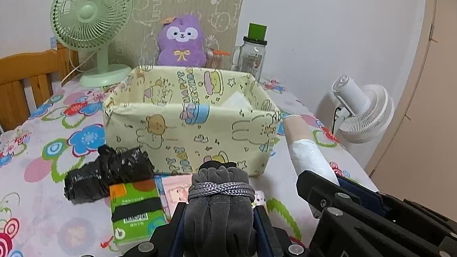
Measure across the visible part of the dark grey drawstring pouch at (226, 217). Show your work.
Physical size ≈ 3.5 cm
Edges: (184, 218), (253, 217)
Apparent size = √((253 - 184)² + (218 - 217)²) = 69 px
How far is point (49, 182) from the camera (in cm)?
21.1
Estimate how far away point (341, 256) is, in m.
0.053
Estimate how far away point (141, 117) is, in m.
0.194
